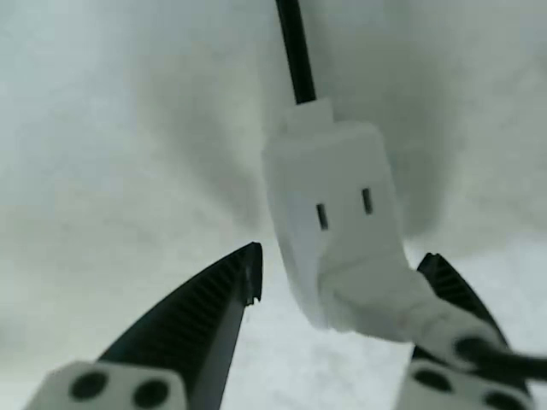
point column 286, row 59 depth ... 115mm.
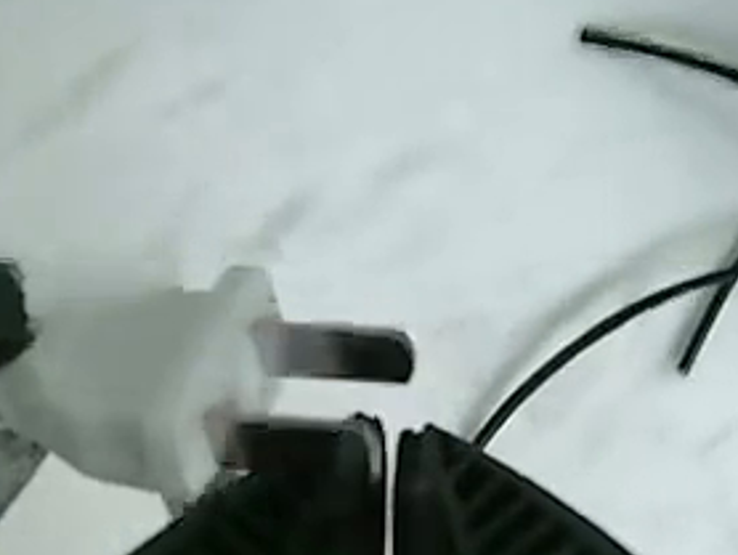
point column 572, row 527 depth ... 114mm.
